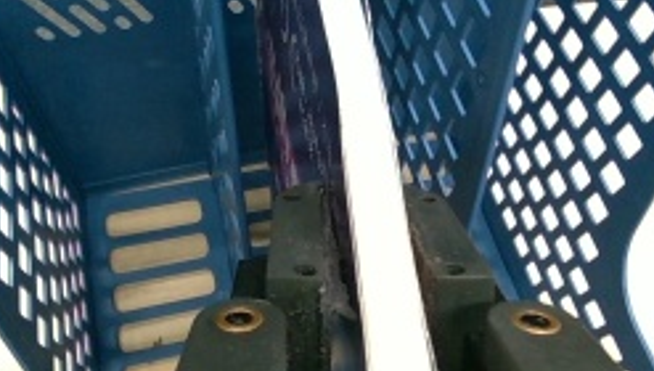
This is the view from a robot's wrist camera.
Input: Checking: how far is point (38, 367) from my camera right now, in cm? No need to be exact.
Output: 21 centimeters
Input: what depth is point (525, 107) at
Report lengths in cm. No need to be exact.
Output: 31 centimeters
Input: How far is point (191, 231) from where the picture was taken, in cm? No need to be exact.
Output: 35 centimeters
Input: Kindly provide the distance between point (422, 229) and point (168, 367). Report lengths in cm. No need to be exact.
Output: 26 centimeters
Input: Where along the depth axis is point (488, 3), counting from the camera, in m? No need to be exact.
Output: 0.18 meters
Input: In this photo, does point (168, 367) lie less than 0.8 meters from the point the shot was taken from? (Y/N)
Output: Y
